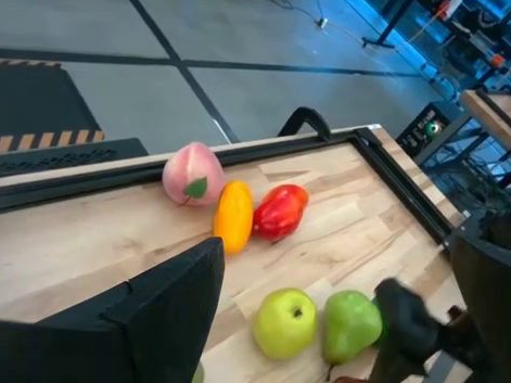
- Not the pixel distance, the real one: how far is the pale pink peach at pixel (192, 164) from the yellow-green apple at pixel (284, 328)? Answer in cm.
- 22.6 centimeters.
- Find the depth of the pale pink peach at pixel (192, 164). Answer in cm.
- 44.0 centimeters.
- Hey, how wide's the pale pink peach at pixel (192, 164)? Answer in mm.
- 75 millimeters.
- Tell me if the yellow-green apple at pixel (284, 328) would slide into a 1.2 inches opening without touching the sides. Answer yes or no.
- No.
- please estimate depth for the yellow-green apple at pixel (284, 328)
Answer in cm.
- 37.6 centimeters.
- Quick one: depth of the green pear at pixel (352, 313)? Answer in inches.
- 16.9 inches.
